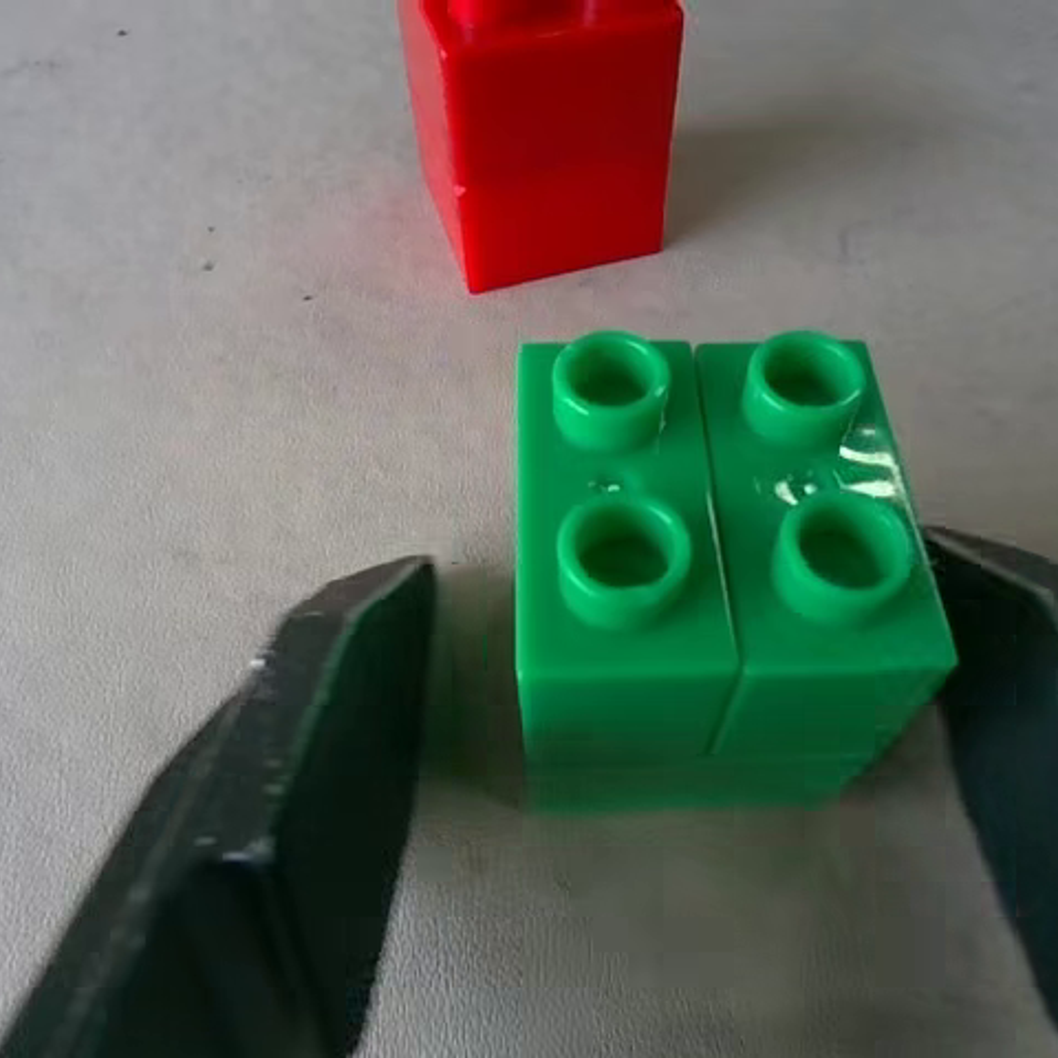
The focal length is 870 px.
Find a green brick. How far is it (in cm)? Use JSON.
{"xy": [624, 640], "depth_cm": 7.1}
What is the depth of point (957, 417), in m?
0.112
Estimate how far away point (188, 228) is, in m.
0.131
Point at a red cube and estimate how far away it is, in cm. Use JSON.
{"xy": [541, 98], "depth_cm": 10.4}
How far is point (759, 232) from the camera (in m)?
0.131
